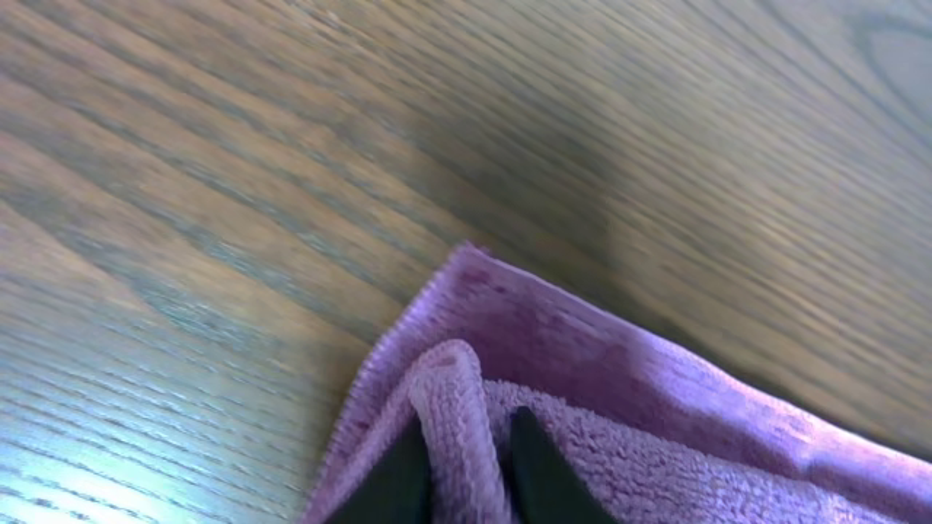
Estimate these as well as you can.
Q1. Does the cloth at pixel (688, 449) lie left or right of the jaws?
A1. right

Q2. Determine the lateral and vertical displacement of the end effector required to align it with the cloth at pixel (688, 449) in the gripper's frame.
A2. Right: 2.8 in; down: 2.0 in.

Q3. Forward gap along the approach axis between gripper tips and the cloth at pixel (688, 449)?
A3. Approx. 1.6 in.

